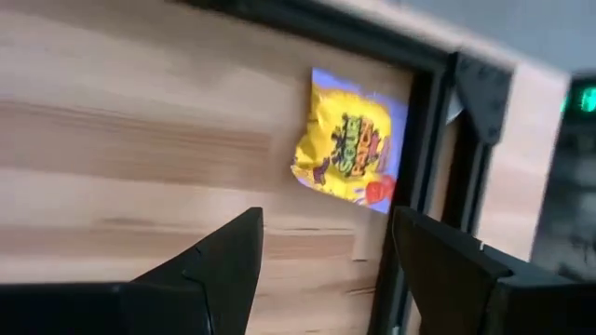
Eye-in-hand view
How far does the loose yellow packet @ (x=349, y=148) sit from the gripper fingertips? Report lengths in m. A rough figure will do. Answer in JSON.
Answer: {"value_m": 0.10}
